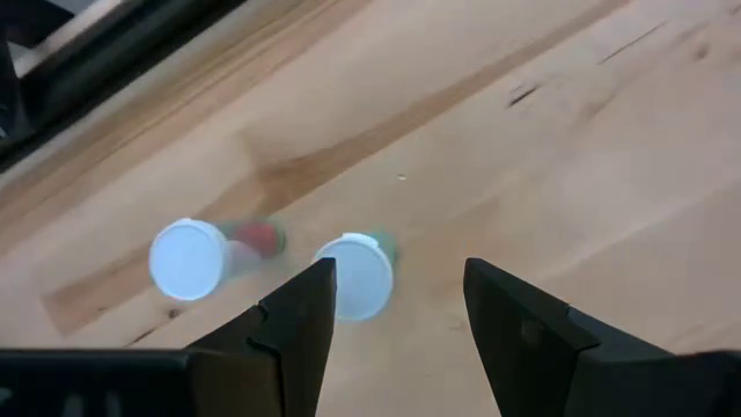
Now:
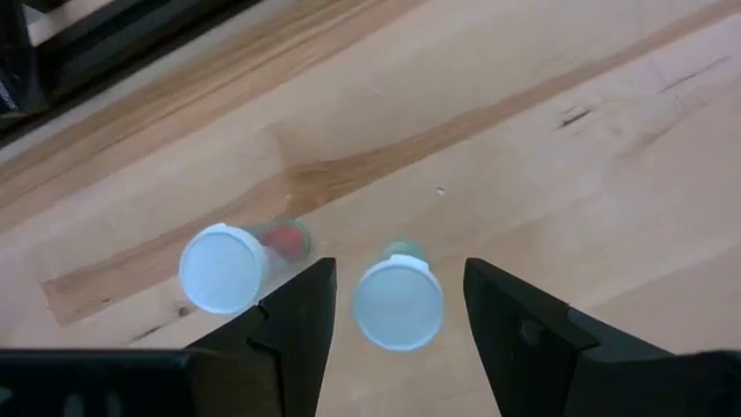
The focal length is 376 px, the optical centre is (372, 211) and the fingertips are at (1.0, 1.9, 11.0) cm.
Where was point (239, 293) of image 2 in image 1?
[204, 280]
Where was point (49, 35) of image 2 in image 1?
[32, 67]
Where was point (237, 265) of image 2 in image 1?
[202, 255]
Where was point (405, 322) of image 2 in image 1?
[355, 294]
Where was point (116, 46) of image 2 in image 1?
[94, 70]
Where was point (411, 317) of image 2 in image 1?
[359, 288]
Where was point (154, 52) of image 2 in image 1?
[132, 71]
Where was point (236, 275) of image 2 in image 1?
[201, 264]
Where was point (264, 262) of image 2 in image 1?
[228, 251]
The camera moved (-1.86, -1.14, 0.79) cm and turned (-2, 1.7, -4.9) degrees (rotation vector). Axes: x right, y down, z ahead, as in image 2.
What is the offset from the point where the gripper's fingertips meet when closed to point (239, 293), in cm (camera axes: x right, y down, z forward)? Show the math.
In image 1: (204, 280)
Lens distortion: small
Corrected for the turn = (204, 280) rotated by (2, -1.7, 4.9) degrees = (187, 252)
Shift in x = 187 − 239 = -52 px
Pixels from centre = 187 − 372 = -185 px
Depth = (focal length × move right − pixels from centre × move ahead) / shift = (376 × (-1.86) − (-185) × 0.79) / (-52) = (-699.36 − (-146.15)) / (-52) = -553.21 / (-52) = 10.6 cm
Right of the camera = (x − centre x) × depth / focal length = (239 − 372) × 10.6 / 376 = -3.7 cm
Down from the camera = (y − centre y) × depth / focal length = (293 − 211) × 10.6 / 376 = 2.3 cm
From the fingertips = (right, down, depth) − fingertips = (-3.7, 2.3, 10.6) − (1.0, 1.9, 11.0) = (-4.7, 0.4, -0.4) cm
Between the fingers? maybe
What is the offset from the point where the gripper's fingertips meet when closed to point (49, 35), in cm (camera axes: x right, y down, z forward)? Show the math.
In image 1: (32, 67)
Lens distortion: small
Corrected for the turn = (32, 67) rotated by (2, -1.7, 4.9) degrees = (20, 17)
Shift in x = 20 − 49 = -29 px
Pixels from centre = 20 − 372 = -352 px
Depth = (focal length × move right − pixels from centre × move ahead) / shift = (376 × (-1.86) − (-352) × 0.79) / (-29) = (-699.36 − (-278.08)) / (-29) = -421.28 / (-29) = 14.5 cm
Right of the camera ≈ -12.6 cm
Down from the camera ≈ -6.9 cm
From the fingertips = (right, down, depth) − fingertips = (-12.6, -6.9, 14.5) − (1.0, 1.9, 11.0) = (-13.6, -8.8, 3.5) cm
Between the fingers? no
